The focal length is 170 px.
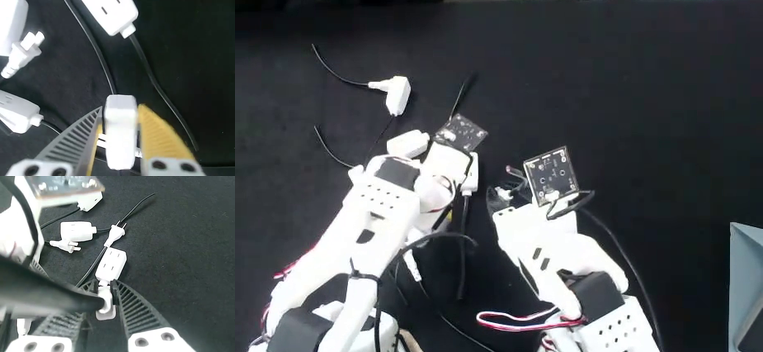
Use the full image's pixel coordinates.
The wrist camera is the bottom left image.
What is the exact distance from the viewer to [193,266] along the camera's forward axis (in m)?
0.23

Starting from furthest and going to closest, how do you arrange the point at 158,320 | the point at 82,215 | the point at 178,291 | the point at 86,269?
the point at 82,215, the point at 86,269, the point at 178,291, the point at 158,320

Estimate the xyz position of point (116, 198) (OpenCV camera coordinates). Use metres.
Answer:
(0.003, -0.122, 0.322)

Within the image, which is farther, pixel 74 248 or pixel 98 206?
pixel 98 206

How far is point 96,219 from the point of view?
299 millimetres

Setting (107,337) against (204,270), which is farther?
(204,270)

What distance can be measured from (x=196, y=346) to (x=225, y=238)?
16.4cm

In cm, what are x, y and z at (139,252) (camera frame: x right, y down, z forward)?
(3.7, -1.3, 25.5)

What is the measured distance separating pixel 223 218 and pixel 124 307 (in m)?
0.26

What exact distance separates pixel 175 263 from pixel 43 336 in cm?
20.4

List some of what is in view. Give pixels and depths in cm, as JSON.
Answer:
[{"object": "outlet socket", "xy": [111, 263], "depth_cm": 22.8}]

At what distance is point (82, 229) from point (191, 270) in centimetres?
17.5

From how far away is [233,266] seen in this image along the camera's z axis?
22.9 cm

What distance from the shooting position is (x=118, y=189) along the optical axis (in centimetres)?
33.5

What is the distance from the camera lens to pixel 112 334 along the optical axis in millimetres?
201

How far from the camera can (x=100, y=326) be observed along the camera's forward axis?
20.8 centimetres

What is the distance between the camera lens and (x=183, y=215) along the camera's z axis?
11.17 inches

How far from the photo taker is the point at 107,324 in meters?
0.21
